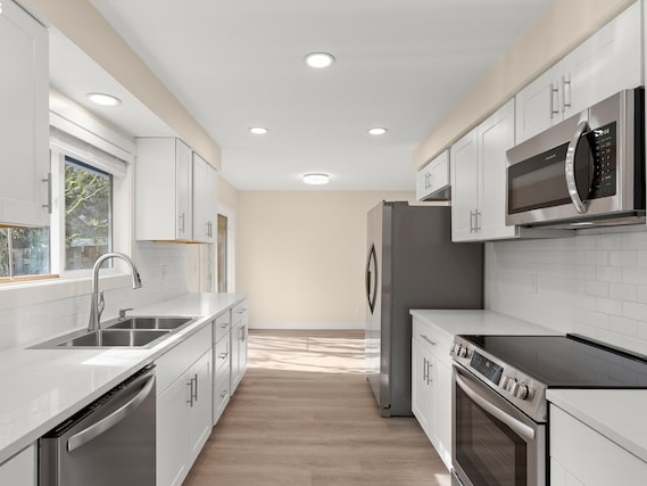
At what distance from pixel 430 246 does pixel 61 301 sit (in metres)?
2.54

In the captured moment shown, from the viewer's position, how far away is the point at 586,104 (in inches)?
67.6

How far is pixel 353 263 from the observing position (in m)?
7.45

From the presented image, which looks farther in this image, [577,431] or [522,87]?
[522,87]

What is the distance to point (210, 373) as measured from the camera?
2.94 m

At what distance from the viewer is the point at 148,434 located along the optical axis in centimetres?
177

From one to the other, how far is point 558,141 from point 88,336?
2387 mm

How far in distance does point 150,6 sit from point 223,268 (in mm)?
5271

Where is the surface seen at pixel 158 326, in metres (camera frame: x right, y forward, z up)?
(-1.04, 2.82, -0.52)

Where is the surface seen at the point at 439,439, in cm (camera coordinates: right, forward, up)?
(69, 270, -117)

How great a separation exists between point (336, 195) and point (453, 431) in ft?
18.0

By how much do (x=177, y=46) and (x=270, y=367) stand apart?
3.55m

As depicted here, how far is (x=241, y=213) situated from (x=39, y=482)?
644 centimetres

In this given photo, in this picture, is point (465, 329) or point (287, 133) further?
point (287, 133)

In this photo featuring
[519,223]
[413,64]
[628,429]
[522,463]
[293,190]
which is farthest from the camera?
[293,190]

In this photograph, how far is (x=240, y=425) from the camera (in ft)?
10.9

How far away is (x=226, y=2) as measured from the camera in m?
1.91

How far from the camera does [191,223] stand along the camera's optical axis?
3640 mm

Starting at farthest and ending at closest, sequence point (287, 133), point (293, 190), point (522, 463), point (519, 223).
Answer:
point (293, 190) > point (287, 133) > point (519, 223) > point (522, 463)

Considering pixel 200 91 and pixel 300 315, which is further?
pixel 300 315

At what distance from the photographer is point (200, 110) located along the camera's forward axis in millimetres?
3342

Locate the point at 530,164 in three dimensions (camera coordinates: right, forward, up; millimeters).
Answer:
(916, 2024, 348)

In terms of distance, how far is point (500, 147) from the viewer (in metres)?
2.48
